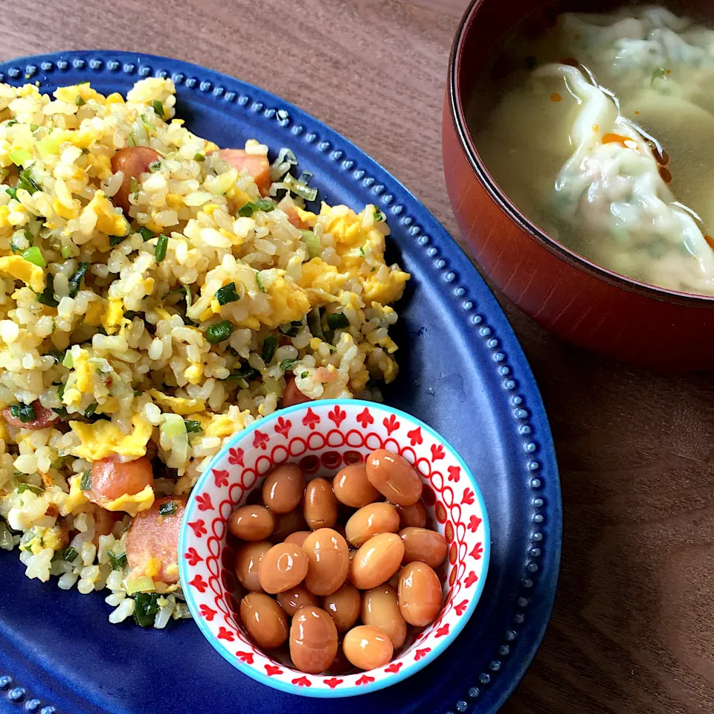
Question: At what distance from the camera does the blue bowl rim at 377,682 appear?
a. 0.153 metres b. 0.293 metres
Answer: b.

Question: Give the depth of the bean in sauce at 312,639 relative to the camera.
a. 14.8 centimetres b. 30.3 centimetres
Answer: b.

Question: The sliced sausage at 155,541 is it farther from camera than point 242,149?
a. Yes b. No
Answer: b.

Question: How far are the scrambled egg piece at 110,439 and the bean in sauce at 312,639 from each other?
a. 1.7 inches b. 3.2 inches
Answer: b.

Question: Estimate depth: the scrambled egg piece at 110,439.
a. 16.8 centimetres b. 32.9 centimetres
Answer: b.

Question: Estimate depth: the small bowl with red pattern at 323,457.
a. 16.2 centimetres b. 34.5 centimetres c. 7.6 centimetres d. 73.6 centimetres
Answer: b.

